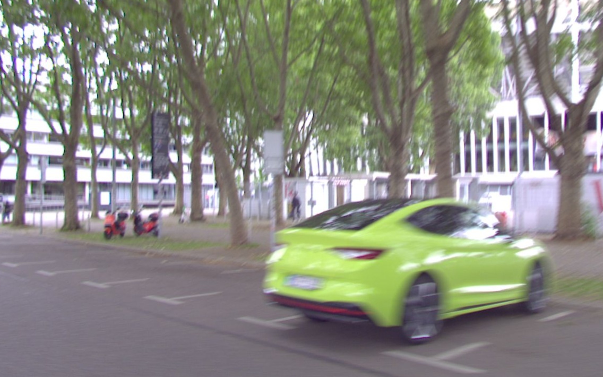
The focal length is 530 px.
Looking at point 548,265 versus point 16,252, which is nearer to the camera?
point 548,265

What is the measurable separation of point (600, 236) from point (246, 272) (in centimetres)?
1124

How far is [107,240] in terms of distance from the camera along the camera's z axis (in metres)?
22.5

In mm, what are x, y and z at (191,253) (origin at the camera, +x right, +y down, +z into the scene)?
(-3551, 2055, 17816)

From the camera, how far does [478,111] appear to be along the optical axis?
58.7 metres

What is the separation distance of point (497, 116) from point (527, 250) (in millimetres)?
67116

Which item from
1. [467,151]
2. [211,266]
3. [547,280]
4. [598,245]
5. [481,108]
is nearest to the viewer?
[547,280]

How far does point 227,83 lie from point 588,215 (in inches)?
678

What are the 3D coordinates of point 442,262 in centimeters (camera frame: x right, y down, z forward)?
(157, 79, 576)

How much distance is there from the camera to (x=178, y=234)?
84.9 ft

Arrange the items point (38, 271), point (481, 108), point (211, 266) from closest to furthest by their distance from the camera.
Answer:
point (38, 271)
point (211, 266)
point (481, 108)

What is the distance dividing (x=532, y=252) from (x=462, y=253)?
177 centimetres

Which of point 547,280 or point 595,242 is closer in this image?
point 547,280

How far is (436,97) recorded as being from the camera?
432 inches

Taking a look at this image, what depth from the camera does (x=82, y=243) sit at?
22.7m

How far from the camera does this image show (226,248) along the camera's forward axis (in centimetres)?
1736

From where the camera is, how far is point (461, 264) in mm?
6015

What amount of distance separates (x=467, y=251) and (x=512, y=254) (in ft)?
3.54

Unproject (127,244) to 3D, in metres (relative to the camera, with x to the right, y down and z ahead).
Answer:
(-6.76, 2.13, 21.54)

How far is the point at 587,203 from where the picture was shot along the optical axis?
53.4ft

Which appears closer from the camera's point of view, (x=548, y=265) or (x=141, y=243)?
(x=548, y=265)

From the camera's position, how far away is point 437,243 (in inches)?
229

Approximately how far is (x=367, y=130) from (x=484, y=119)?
1460 centimetres
